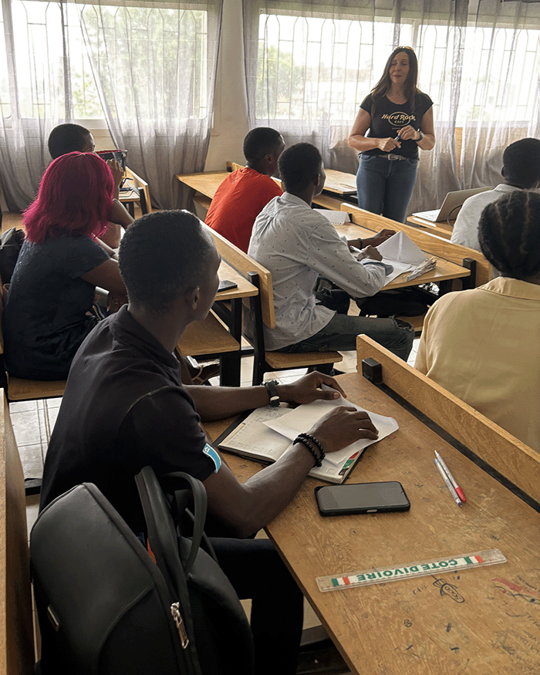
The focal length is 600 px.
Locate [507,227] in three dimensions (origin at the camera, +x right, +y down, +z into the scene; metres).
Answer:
(0.61, -0.28, 1.54)

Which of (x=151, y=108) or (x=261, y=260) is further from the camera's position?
(x=151, y=108)

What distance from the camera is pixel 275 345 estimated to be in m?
2.49

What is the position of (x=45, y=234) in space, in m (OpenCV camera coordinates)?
(-0.80, -0.37, 2.15)

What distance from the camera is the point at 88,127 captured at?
194 inches

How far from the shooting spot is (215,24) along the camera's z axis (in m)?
4.98

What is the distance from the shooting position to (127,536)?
2.54ft

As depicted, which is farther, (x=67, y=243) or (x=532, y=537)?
(x=67, y=243)

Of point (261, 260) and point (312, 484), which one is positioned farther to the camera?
point (261, 260)

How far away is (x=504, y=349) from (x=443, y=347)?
0.15 m

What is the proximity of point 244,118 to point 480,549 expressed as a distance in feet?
16.5

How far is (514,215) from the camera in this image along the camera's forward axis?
1541 millimetres

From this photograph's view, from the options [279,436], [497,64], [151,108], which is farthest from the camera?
[497,64]

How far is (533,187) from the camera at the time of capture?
284cm

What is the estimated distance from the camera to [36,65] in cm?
455

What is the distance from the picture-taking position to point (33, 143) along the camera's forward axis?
184 inches

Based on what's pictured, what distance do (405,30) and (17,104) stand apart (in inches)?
141

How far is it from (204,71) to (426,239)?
123 inches

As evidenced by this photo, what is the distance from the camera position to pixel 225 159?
5.52m

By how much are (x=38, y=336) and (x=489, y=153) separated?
5.71 meters

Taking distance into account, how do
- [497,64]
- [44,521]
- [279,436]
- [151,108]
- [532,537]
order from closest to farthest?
[44,521] → [532,537] → [279,436] → [151,108] → [497,64]

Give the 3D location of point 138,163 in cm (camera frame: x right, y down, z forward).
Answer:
(-111, -147, 510)

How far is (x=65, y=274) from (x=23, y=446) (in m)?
0.95
